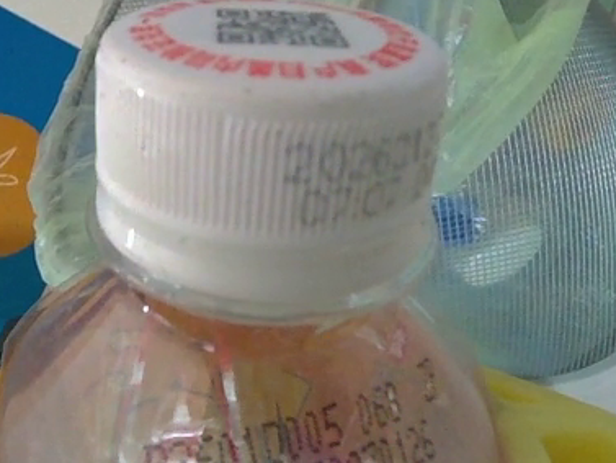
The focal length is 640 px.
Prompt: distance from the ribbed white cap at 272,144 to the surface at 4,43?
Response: 719 millimeters

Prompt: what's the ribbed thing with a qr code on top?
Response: it's a screw cap on a plastic bottle.

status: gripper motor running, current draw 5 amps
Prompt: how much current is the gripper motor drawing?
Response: the gripper motor is drawing 5 amps.

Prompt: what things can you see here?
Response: there's a capped plastic bottle, a greenish plastic bag, some silvery mesh, something yellow at the lower right, and a blue surface with an orange circle.

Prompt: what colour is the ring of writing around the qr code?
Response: the writing is red.

